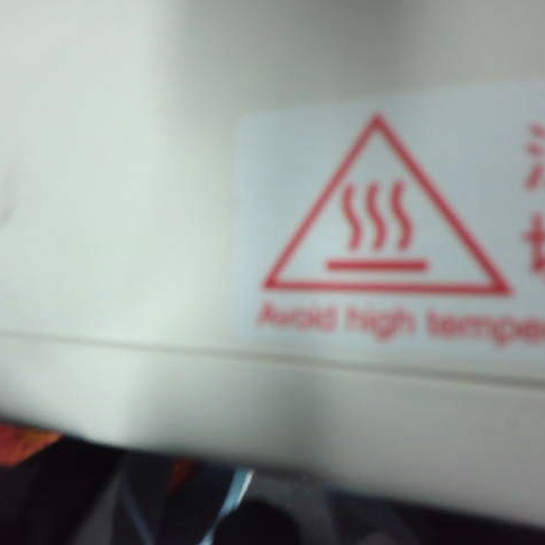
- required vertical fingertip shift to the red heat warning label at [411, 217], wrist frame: Up: 57 millimeters
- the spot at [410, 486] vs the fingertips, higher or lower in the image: Lower
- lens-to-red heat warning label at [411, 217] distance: 57 millimeters
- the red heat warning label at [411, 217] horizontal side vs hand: Right
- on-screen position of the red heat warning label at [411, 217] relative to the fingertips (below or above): Above
